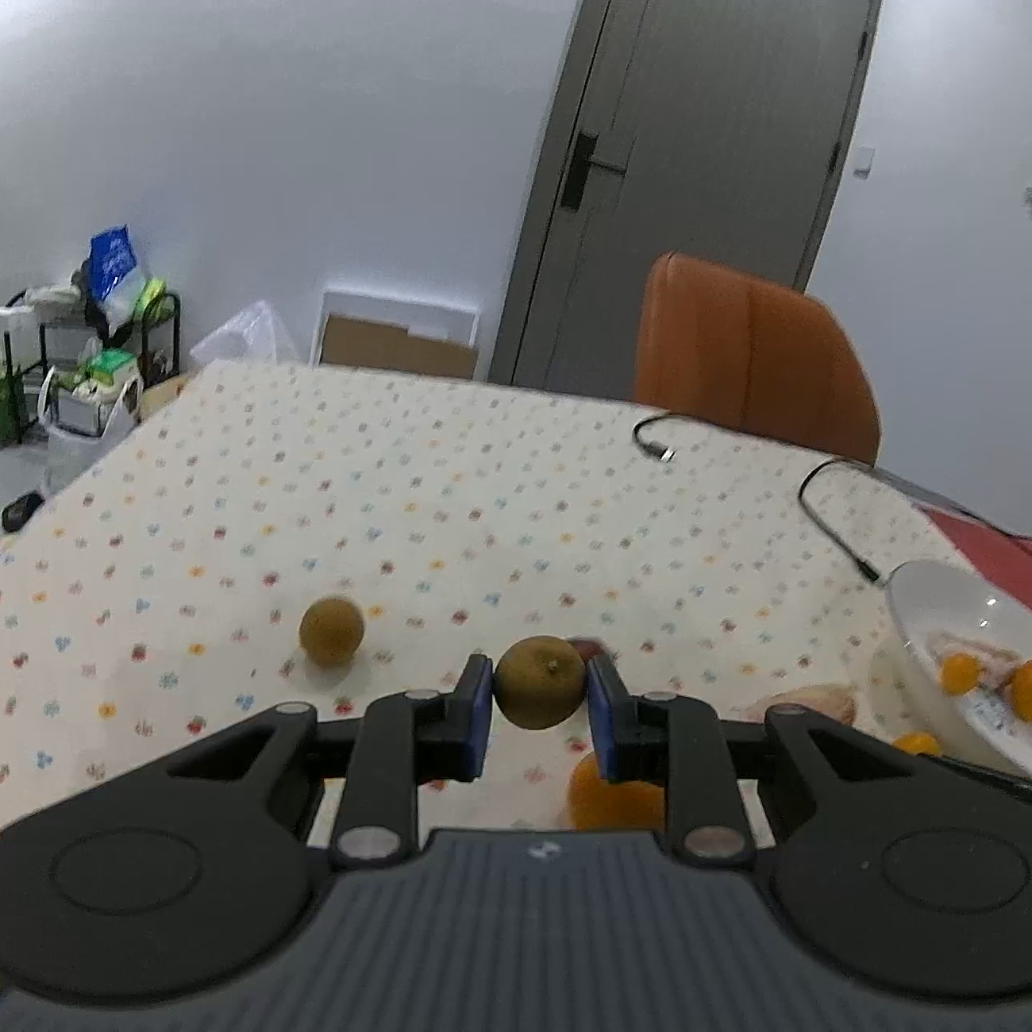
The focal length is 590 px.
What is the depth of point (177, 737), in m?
0.17
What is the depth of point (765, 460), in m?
0.53
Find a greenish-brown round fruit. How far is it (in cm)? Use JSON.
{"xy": [538, 689], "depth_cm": 13.3}
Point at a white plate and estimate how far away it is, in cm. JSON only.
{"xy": [930, 596], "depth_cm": 33.3}
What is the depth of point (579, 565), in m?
0.32
